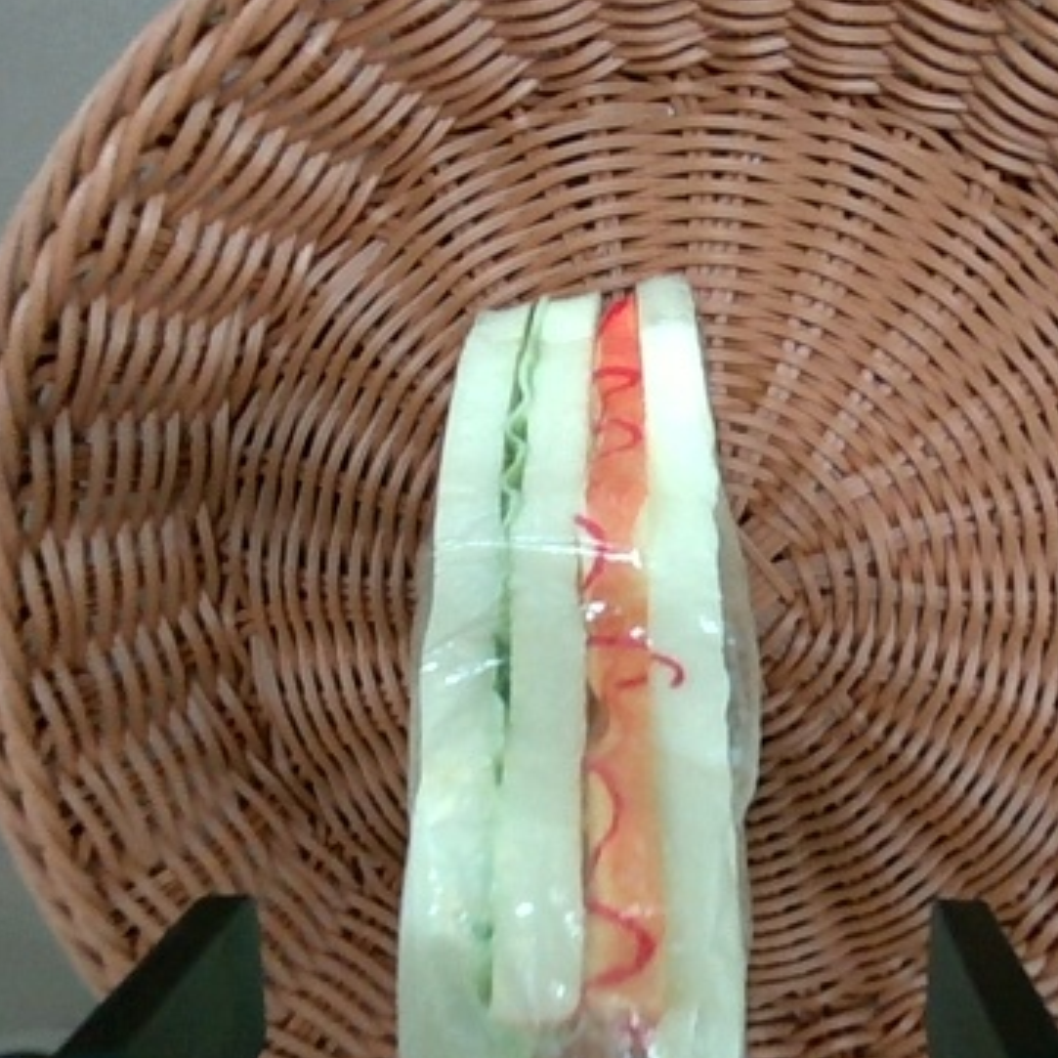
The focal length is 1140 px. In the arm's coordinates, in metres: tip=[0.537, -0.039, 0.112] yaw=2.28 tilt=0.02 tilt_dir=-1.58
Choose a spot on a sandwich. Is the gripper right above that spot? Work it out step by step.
Sandwich: at (581, 713)
Going straight down, the gripper lands at: (603, 918)
Error right in the image ~ -0.005 m
Error up in the image ~ 0.025 m
Image right, in the arm's axes = (cos(yaw), sin(yaw)) = (cos(2.28), sin(2.28)) = (-0.651, 0.759)
Image up, in the arm's axes = (-sin(yaw), cos(yaw)) = (-0.759, -0.651)
Move = error right * image right + error up * image up = -0.005 * (-0.651, 0.759) + 0.025 * (-0.759, -0.651) = (-0.016, -0.020) m
Target = tip + move = (0.537, -0.039) + (-0.016, -0.020) = (0.521, -0.059) m
Length of the move = sqrt((-0.016)**2 + (-0.020)**2) = 0.026 m
Lined up (within 0.02 m)? 0.026 >= 0.02, so no
